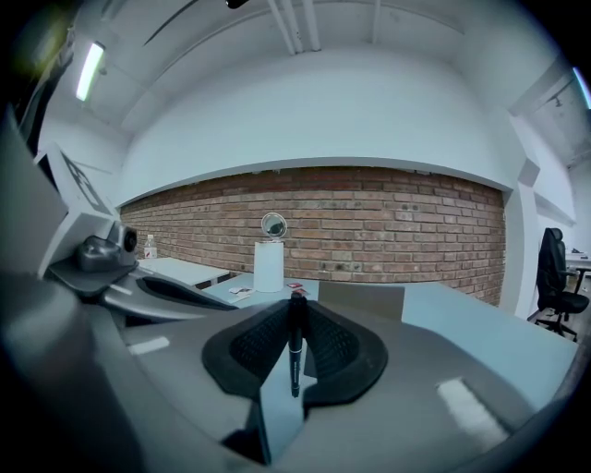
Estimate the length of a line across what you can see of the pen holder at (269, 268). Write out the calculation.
Actual span ≈ 12.3 cm
Edge pixels: (254, 266), (283, 266)
Span in the image = 283 - 254 = 29 px
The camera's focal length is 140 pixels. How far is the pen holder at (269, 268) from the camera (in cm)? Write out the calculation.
Distance from the camera = focal length × actual span / span in the image = 140 × 12.3 / 29 = 59.4 cm
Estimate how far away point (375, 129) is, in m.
0.595
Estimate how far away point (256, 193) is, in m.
0.858
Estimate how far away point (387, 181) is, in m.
0.701
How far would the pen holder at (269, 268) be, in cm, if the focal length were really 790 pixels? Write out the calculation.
Distance from the camera = focal length × actual span / span in the image = 790 × 12.3 / 29 = 335.1 cm
